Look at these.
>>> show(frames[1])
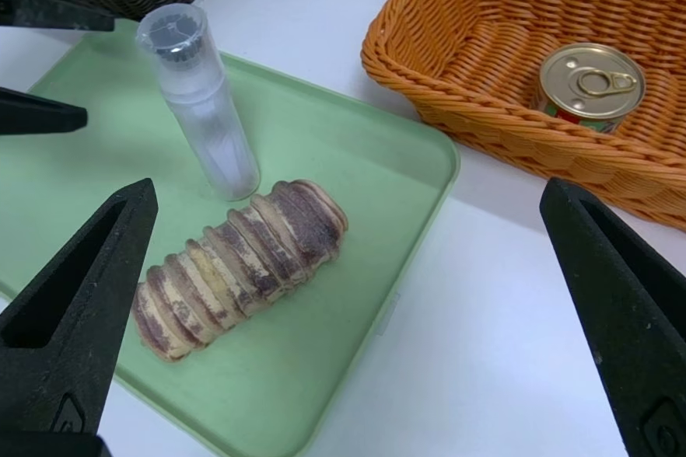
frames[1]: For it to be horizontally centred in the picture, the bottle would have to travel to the right.
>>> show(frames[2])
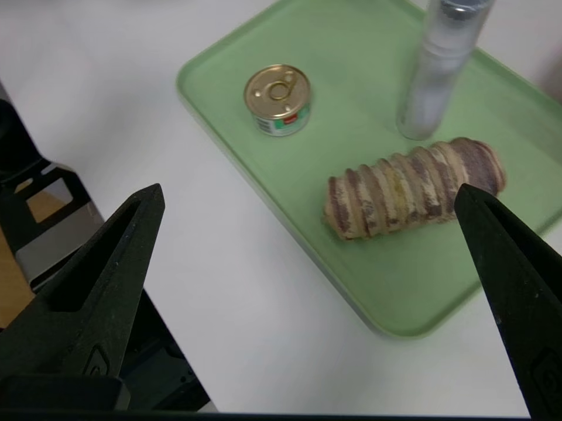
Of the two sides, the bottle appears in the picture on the right.
